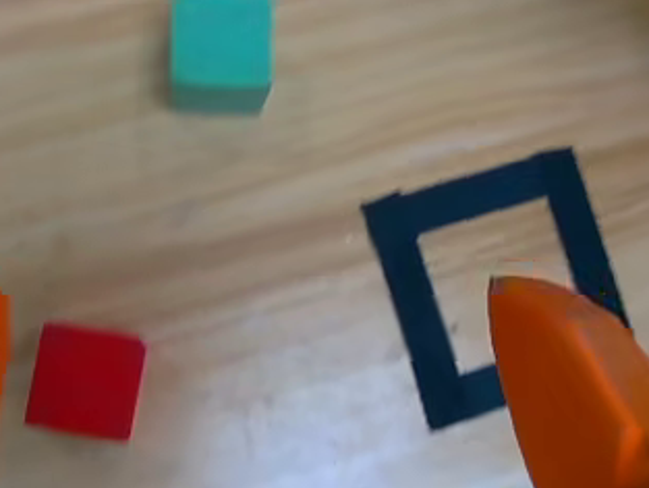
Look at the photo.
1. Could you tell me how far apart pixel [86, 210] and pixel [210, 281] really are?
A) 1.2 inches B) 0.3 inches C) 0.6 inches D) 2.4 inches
D
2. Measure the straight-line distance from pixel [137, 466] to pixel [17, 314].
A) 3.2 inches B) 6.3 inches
A
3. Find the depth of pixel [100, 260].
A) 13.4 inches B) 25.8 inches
A
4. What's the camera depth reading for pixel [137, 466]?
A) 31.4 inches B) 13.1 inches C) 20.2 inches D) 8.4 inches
B
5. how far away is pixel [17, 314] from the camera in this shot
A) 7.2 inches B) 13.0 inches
B
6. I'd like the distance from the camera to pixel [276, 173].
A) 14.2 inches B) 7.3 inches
A
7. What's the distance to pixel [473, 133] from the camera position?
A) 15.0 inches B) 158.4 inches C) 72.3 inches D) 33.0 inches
A
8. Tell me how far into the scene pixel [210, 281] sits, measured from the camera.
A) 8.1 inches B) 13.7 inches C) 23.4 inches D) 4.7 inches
B
